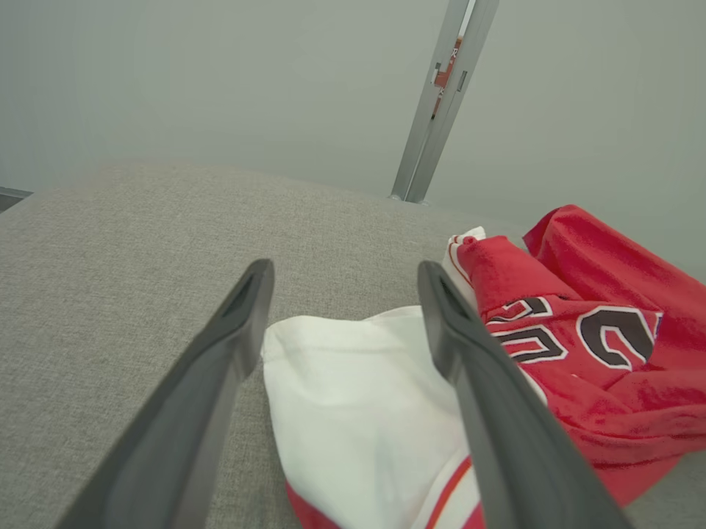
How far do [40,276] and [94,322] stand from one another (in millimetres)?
66

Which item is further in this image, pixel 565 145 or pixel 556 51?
pixel 565 145

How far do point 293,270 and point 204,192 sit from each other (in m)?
0.153

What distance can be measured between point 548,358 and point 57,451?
243mm

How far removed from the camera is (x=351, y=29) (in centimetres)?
59.3

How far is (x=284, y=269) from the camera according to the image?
283 millimetres

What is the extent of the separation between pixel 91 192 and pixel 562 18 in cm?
73.4

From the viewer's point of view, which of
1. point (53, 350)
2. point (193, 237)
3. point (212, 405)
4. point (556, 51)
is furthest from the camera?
point (556, 51)

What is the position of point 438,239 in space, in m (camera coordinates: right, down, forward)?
(0.088, -0.026, 0.377)

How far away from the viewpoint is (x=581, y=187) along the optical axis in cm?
76.3

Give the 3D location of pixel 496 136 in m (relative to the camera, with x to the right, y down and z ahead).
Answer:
(0.277, -0.248, 0.700)

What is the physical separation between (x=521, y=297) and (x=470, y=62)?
0.563m

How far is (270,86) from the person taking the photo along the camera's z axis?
2.111 feet

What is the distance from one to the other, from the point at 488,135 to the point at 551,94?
125mm

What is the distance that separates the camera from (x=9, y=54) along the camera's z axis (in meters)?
0.594

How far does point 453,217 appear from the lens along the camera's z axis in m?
0.446

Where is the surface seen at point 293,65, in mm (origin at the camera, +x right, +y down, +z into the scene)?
(-105, -355, 624)

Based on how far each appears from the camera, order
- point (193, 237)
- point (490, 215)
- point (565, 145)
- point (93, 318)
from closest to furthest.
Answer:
point (93, 318)
point (193, 237)
point (565, 145)
point (490, 215)

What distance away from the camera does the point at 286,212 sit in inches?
13.98

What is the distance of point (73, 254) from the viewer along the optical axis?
0.830 ft

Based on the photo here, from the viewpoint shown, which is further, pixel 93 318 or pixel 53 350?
pixel 93 318

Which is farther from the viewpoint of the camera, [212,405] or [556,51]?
[556,51]

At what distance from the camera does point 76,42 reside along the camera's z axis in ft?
1.933
